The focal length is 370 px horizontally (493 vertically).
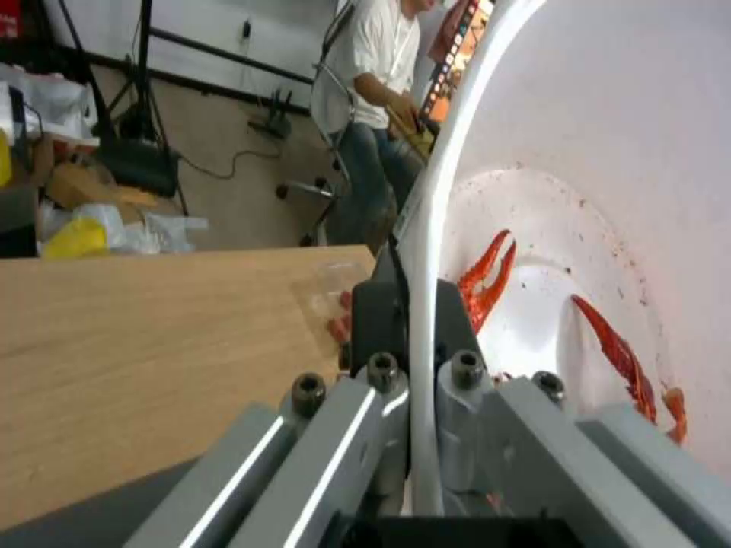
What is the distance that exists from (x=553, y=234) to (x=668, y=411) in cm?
9.1

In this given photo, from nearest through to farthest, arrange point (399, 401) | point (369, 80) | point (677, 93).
point (399, 401)
point (677, 93)
point (369, 80)

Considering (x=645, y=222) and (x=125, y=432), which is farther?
(x=125, y=432)

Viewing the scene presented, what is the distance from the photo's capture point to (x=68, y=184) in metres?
1.388

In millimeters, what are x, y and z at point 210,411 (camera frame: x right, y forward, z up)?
(-197, 467, -132)

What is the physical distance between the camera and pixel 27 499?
0.337 metres

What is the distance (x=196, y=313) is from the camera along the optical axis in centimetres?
54.5

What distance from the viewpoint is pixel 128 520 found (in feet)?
1.184

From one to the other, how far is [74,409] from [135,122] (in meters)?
1.818

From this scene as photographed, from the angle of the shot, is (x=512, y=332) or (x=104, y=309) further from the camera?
(x=104, y=309)

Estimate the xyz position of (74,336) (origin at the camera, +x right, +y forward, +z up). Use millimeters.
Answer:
(-354, 442, -59)

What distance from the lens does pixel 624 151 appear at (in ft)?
0.652

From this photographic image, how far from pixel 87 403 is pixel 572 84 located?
0.504m

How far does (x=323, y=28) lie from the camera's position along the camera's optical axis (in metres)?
2.896

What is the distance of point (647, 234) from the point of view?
0.676 ft

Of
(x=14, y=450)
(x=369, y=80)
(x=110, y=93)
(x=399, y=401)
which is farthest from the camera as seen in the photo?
(x=110, y=93)

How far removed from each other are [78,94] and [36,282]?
4.041 feet

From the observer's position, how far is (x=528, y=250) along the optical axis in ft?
0.695

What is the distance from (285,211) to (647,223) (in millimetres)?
2190

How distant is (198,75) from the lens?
2582 millimetres

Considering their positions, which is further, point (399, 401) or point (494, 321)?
point (494, 321)

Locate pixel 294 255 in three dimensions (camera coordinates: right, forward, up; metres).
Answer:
(-0.141, 0.737, 0.027)

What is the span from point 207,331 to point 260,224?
5.314 feet
